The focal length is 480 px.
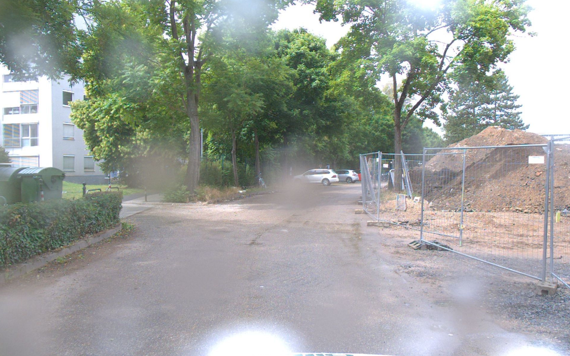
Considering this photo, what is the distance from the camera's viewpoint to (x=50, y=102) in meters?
46.9

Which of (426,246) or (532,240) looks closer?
(426,246)

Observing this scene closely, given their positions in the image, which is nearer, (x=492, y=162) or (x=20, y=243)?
(x=20, y=243)

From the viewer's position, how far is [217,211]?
17429 millimetres

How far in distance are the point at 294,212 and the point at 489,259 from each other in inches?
372

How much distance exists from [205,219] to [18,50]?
8743 mm

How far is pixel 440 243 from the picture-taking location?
9.69 metres

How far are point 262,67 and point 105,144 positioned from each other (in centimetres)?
1621

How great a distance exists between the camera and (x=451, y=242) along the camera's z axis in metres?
10.6

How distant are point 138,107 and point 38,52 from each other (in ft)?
37.8

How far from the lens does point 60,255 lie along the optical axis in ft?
26.5

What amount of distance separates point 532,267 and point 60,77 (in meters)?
10.7

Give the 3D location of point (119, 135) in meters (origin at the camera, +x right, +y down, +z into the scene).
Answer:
(-11.77, -2.87, 34.45)

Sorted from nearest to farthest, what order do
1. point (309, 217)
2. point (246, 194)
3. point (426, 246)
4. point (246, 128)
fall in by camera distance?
point (426, 246)
point (309, 217)
point (246, 194)
point (246, 128)

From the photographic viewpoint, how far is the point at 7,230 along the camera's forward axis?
653 cm

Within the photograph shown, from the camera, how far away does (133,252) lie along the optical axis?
901 cm

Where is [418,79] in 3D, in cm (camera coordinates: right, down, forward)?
(716, -507, 2587)

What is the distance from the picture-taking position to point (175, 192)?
2026 centimetres

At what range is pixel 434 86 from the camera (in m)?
20.4

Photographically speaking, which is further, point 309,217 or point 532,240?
point 309,217

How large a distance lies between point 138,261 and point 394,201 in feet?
43.6

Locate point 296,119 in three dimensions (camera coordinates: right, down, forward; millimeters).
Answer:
(792, -3844, 33323)

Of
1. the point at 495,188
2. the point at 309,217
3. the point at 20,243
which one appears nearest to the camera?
the point at 20,243
